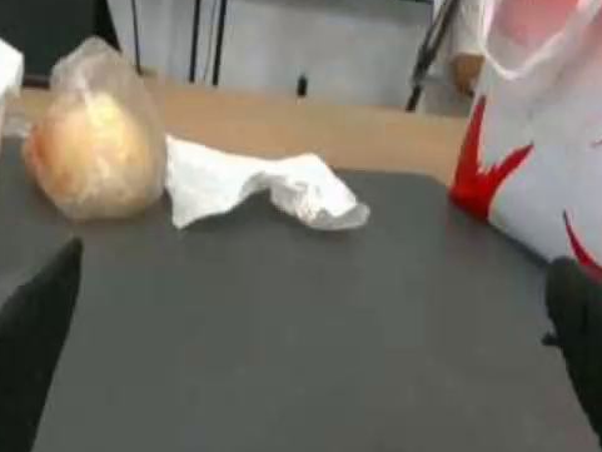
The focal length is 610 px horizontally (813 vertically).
What's the camera's distance to pixel <326, 411>?
1. 120.5 cm
2. 14.1 cm
3. 58.9 cm
4. 28.8 cm
4
Please tell me whether pixel <349, 23> or pixel <337, 135> is farther from the camera.
1. pixel <349, 23>
2. pixel <337, 135>
1
Would you say pixel <439, 356> or pixel <329, 48> is farther from the camera?
1. pixel <439, 356>
2. pixel <329, 48>
2
Determine whether pixel <507, 390> is positioned farther from the camera than pixel <268, 192>.
1. No
2. Yes
1
How far is it from pixel <349, 23> over to pixel <507, 390>?
1. 338.6 cm
2. 161.2 cm
3. 711.3 cm
4. 1494.1 cm
1
